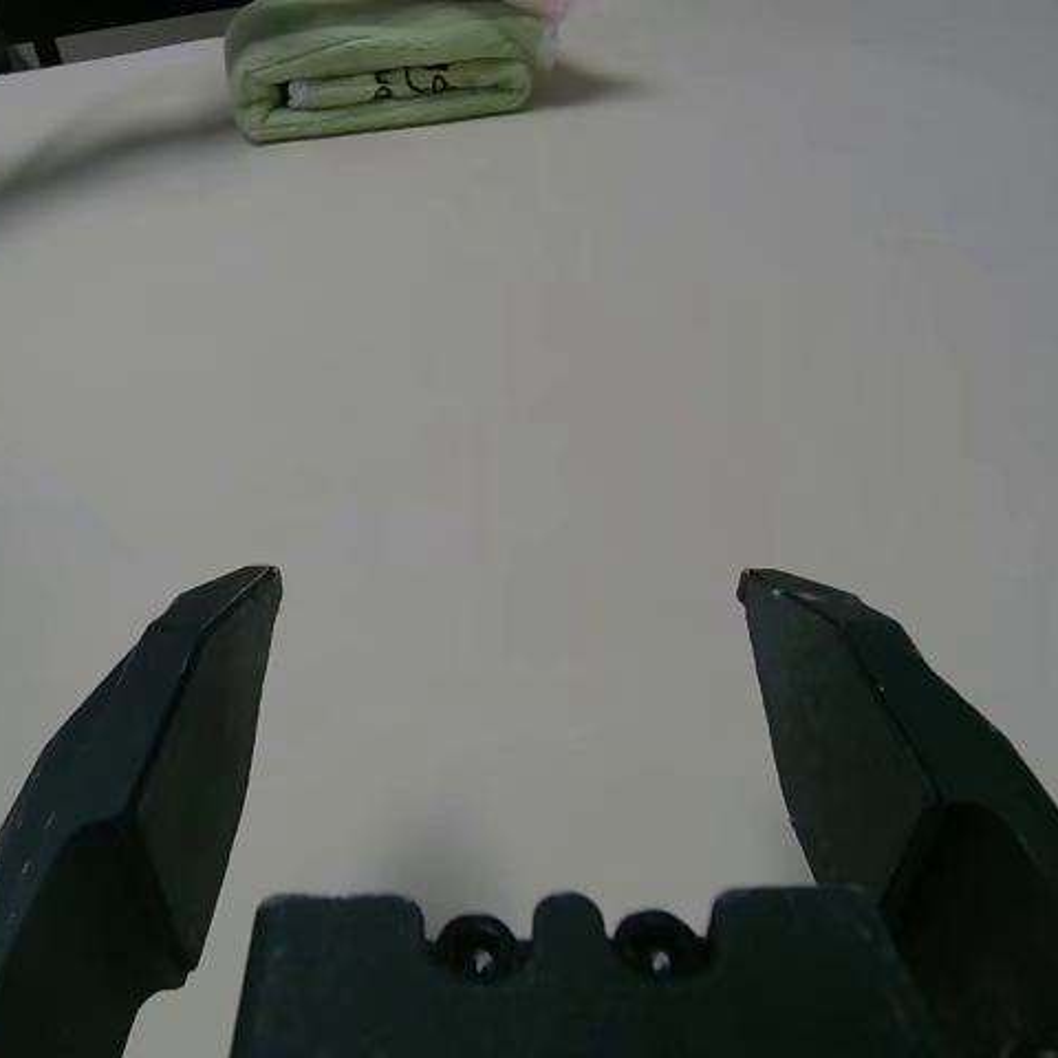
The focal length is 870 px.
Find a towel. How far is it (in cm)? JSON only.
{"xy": [318, 67], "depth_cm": 45.3}
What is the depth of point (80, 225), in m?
0.39
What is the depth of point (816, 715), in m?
0.10
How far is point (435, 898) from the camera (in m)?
0.15
